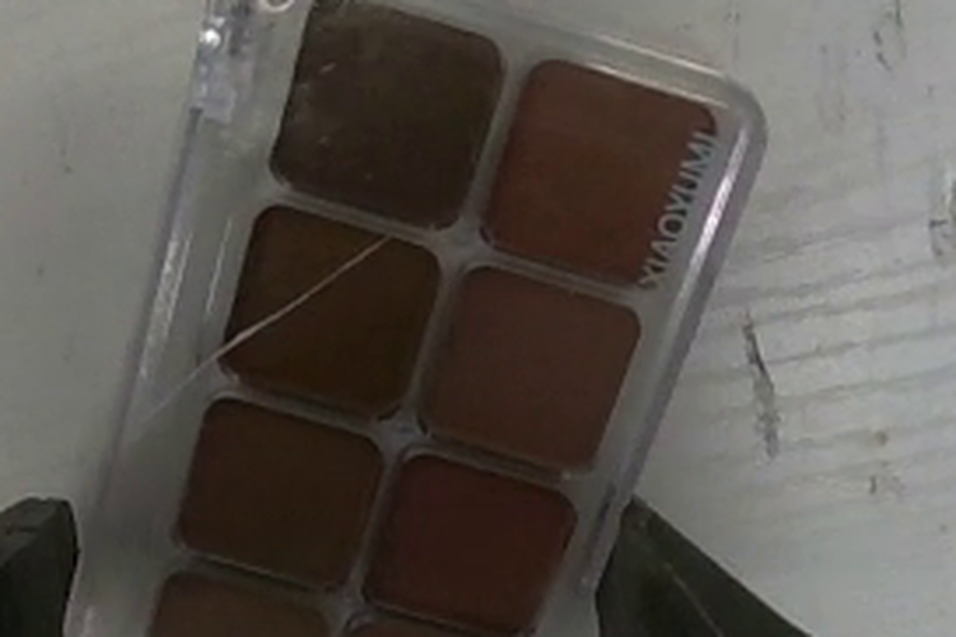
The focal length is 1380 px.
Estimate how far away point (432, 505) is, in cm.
14.6
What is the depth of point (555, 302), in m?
0.138
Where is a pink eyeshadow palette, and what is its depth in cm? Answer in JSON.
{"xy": [449, 225], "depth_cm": 13.5}
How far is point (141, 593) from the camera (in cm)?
15.2
